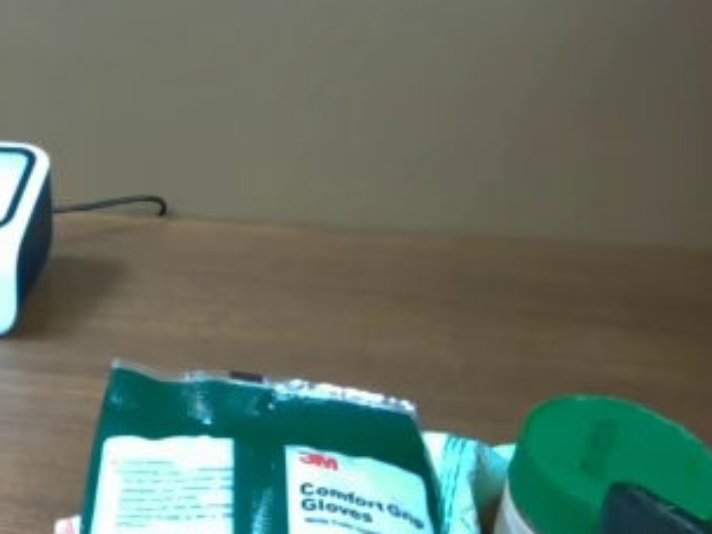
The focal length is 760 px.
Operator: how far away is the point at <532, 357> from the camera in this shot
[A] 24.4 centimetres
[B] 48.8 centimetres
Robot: B
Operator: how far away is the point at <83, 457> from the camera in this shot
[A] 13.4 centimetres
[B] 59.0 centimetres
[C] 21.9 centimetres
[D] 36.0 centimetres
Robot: D
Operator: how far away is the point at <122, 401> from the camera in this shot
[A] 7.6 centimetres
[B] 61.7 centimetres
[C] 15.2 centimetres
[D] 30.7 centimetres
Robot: D
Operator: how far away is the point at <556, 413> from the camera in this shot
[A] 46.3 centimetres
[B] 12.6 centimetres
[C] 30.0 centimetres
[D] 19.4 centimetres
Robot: C
